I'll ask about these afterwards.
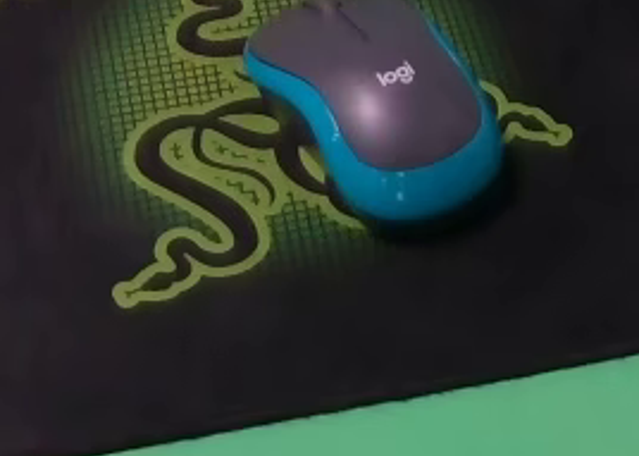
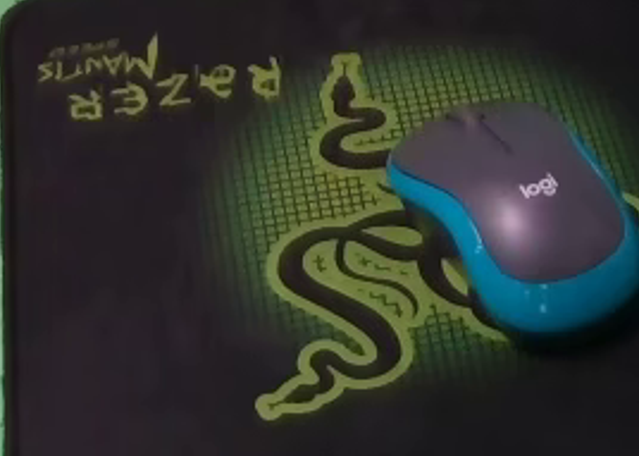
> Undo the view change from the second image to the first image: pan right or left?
left
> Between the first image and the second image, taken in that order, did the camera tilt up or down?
up
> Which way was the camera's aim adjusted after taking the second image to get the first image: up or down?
down
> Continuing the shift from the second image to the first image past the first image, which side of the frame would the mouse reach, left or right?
left
